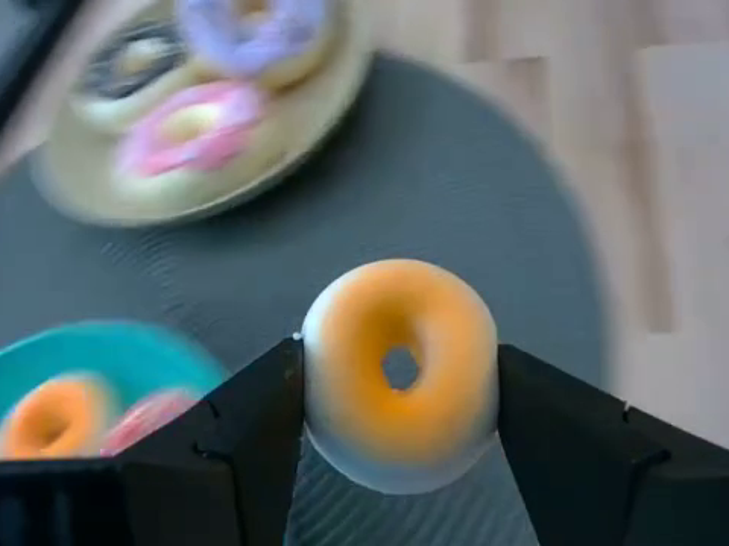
Would the point at column 312, row 378 be more than 60 millimetres from the camera in this shot? Reply YES or NO.
YES
Which is farther away in this picture, the point at column 467, row 207 or the point at column 494, row 452?
the point at column 467, row 207
which one closer to camera, the point at column 672, row 431 or the point at column 334, row 114?
the point at column 672, row 431
camera to the point at column 0, row 355 distance pls
No need to be exact. Write numbers in words.
two hundred seven millimetres
